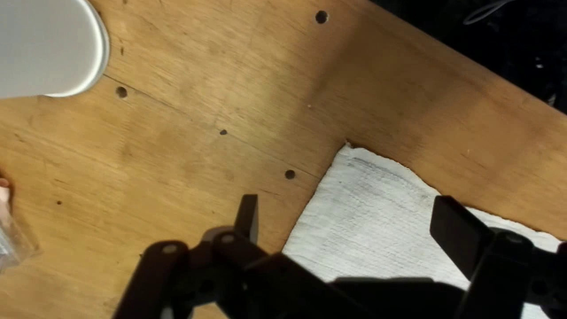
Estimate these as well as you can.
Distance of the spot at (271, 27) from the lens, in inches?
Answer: Around 10.1 in
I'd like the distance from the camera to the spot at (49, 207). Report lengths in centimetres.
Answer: Around 33.0 cm
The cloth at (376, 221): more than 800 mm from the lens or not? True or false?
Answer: False
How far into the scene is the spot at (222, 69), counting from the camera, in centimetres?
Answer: Around 27.1 cm
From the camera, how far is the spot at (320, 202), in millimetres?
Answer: Around 307 mm
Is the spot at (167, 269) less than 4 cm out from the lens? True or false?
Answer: False
